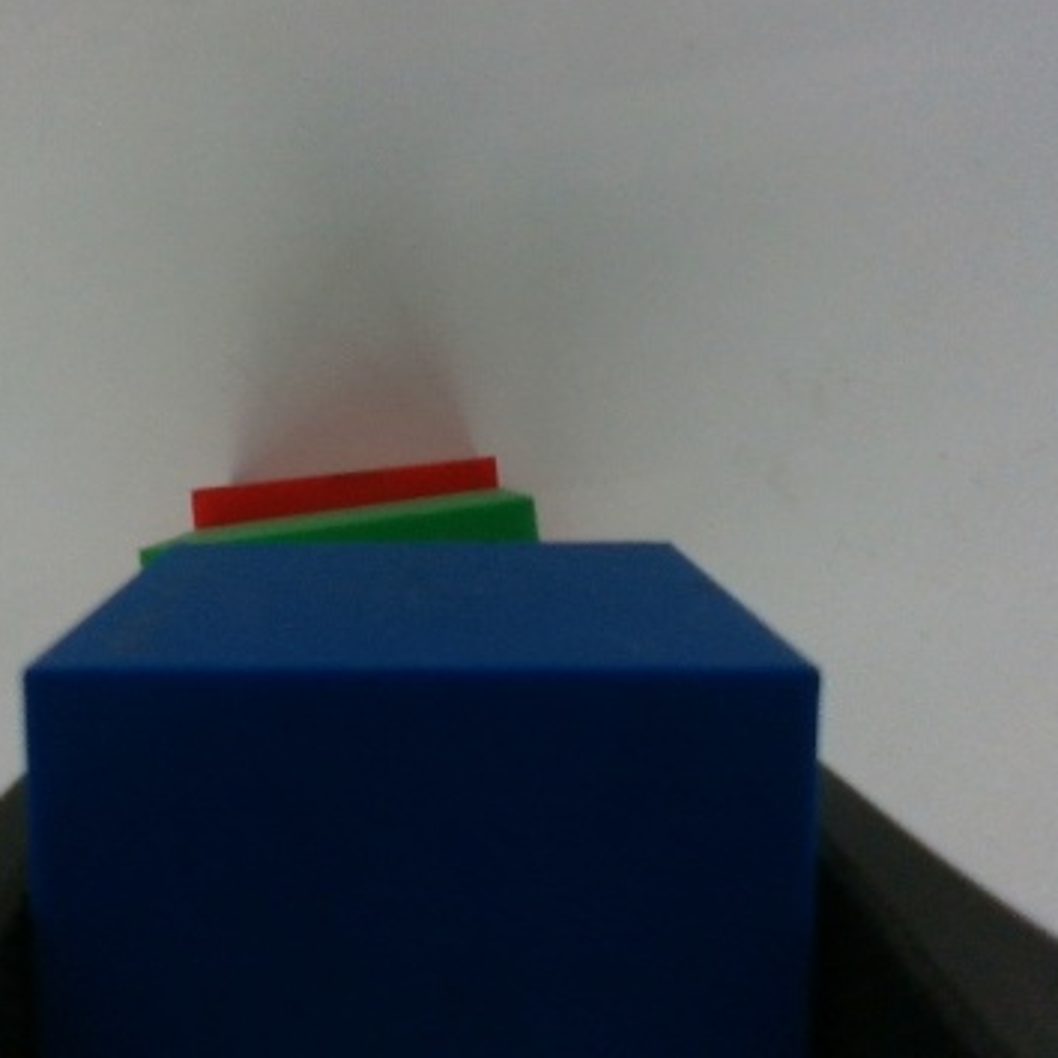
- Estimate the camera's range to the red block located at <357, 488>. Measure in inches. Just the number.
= 10.1
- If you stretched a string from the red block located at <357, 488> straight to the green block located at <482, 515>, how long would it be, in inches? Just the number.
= 1.3
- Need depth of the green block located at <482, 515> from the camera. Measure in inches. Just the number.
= 9.1
